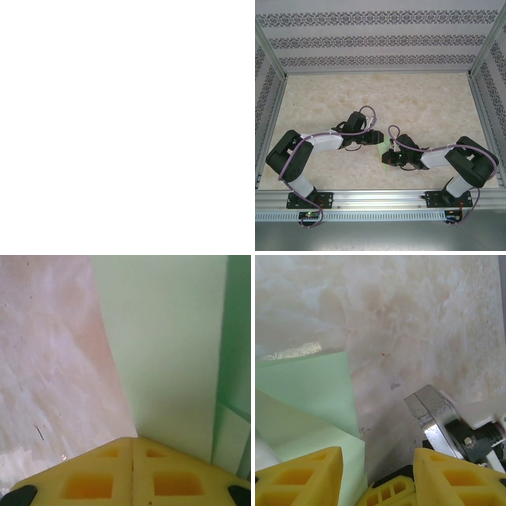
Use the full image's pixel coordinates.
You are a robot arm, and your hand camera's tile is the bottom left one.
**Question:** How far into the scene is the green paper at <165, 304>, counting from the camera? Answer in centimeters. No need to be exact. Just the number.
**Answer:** 7

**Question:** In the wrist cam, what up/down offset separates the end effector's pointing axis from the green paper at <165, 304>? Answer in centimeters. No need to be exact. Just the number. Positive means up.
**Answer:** +5

